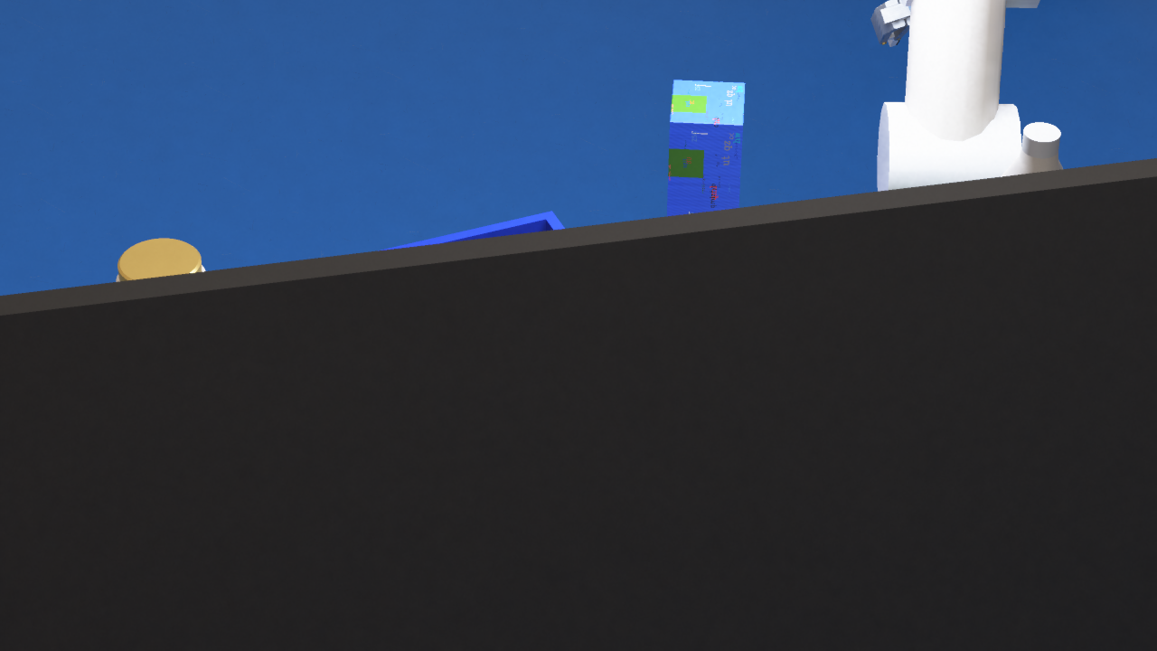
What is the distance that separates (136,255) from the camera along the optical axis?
2349 mm

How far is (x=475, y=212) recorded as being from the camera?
395.9cm

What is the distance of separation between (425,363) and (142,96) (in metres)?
2.69

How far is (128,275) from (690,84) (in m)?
0.53

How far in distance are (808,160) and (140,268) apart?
1908mm

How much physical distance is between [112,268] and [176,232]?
0.408ft

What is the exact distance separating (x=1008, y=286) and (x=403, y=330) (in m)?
0.39

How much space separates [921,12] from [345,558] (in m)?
0.86

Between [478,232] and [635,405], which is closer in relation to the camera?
[635,405]

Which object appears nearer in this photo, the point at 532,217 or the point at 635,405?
the point at 635,405

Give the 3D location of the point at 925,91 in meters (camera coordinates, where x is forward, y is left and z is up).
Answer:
(2.320, -0.305, 0.206)

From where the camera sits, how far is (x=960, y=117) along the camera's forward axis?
231.8cm

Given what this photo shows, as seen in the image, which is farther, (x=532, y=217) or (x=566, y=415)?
(x=532, y=217)

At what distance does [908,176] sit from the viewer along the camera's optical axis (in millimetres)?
2328

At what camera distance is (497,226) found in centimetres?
237.4

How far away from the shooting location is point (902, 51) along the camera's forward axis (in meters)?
4.34

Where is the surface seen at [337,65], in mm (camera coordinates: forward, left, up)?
(4299, 393, 424)

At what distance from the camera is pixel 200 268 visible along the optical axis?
234.1cm

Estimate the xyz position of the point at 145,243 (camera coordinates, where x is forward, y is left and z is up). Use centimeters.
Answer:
(236.3, 38.8, 7.3)

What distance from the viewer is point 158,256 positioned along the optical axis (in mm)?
2348

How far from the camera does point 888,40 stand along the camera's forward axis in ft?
8.45
